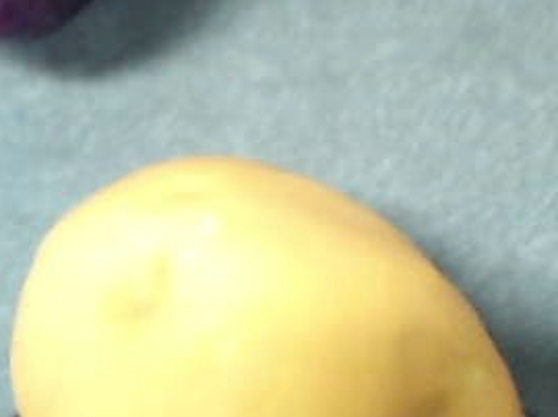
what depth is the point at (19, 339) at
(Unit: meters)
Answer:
From the lens, the point at (19, 339) is about 0.11 meters away.
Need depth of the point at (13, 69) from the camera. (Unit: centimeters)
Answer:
The point at (13, 69) is at a depth of 15 centimeters.
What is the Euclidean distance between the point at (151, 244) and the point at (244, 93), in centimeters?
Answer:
A straight line from the point at (151, 244) to the point at (244, 93) would be 6 centimeters long.
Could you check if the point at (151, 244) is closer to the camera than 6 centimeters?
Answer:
No
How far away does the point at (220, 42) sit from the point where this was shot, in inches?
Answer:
The point at (220, 42) lies at roughly 6 inches from the camera.
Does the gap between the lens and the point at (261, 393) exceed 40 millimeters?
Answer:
Yes
